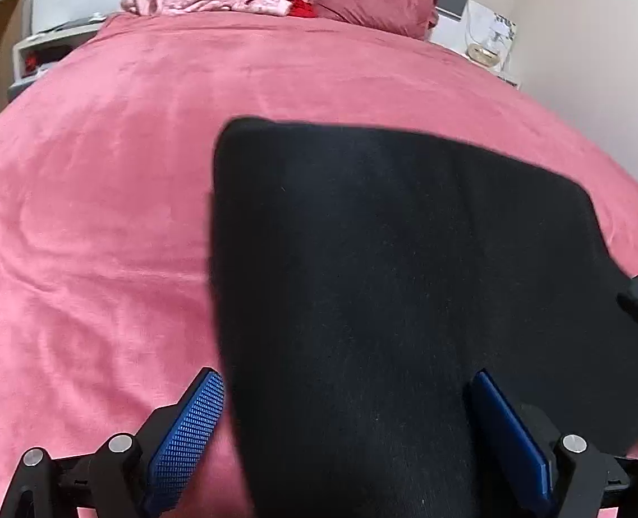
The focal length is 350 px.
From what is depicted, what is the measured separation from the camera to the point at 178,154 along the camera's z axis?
0.26 metres

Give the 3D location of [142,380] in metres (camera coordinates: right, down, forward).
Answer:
(-0.082, 0.054, 0.136)

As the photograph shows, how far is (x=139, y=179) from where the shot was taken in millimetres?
225

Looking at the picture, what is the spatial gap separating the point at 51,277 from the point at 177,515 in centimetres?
14.8

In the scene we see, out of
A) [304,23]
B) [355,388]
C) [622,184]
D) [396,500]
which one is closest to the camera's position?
[396,500]

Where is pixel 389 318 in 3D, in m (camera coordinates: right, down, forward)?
(0.024, 0.020, 0.116)

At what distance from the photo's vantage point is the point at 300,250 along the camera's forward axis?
4.97 inches

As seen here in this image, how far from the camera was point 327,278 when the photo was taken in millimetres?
120

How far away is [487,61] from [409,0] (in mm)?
697

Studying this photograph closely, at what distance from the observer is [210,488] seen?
0.11 meters

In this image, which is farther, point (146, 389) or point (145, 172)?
point (145, 172)

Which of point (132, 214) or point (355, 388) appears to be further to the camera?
point (132, 214)

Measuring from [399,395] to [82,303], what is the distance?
16.4 centimetres

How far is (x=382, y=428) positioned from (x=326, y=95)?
1.358 feet

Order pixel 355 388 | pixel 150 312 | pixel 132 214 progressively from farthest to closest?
pixel 132 214
pixel 150 312
pixel 355 388

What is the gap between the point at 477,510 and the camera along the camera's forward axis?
0.239ft

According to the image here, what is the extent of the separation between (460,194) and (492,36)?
2.28 m

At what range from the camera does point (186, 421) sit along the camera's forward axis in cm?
8.5

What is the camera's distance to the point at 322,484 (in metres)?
0.09

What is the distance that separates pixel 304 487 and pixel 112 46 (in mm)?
822

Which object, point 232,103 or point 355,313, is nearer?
point 355,313

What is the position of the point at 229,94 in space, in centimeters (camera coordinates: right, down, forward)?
(-10.6, -19.1, 35.9)

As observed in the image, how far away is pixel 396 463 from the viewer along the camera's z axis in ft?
0.27
